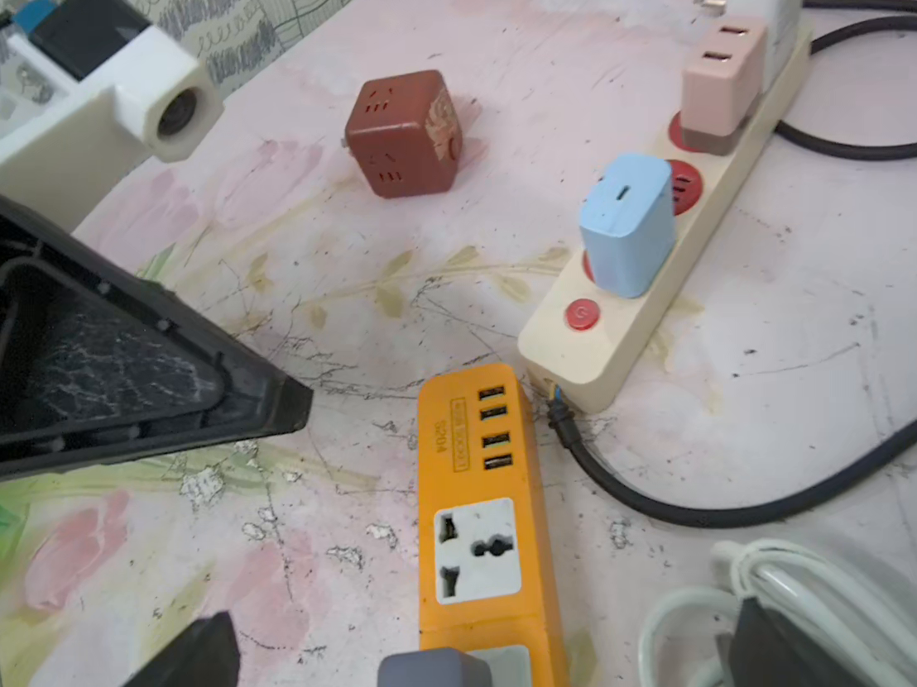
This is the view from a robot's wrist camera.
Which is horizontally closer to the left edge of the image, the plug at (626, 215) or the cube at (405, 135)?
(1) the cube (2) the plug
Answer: (1) the cube
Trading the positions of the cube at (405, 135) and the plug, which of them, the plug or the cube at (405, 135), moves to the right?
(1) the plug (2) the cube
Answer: (2) the cube
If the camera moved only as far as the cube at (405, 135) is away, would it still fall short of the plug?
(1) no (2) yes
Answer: (1) no
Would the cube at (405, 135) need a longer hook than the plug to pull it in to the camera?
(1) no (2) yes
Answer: (2) yes
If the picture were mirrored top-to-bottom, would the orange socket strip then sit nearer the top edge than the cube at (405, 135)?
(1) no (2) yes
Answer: (2) yes
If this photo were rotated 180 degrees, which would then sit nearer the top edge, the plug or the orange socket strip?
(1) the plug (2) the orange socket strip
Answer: (2) the orange socket strip
